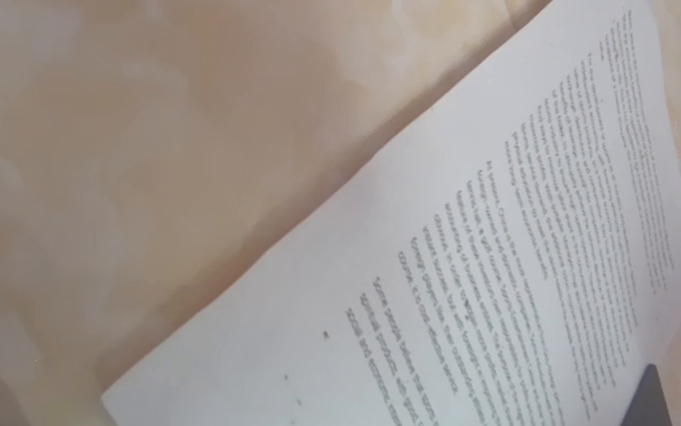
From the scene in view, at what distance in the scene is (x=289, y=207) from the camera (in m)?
0.130

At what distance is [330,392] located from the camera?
0.473 ft

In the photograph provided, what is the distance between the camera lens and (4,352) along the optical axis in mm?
88

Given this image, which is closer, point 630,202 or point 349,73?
point 349,73

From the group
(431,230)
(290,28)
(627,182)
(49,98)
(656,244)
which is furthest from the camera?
(656,244)

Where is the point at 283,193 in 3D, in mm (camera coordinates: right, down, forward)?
(-15, -5, 128)

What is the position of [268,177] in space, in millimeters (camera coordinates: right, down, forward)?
(-19, -8, 125)

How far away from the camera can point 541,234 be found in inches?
8.52

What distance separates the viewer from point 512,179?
0.655 ft

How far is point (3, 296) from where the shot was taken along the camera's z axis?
8.7cm

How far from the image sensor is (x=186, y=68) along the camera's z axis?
10.8cm

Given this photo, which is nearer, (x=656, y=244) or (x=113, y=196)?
(x=113, y=196)

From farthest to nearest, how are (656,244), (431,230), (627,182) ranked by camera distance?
(656,244) > (627,182) > (431,230)

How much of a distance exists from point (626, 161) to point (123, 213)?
246 mm

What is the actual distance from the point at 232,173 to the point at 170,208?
0.67 inches

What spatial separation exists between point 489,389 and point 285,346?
0.319ft

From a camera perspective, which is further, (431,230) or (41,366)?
(431,230)

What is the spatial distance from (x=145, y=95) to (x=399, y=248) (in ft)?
0.288

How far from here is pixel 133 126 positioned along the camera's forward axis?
10.1cm

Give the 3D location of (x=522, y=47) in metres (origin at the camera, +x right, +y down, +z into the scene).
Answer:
(0.067, -0.059, 0.199)

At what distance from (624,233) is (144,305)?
24.1 cm

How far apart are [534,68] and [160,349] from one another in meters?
0.168

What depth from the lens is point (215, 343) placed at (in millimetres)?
118
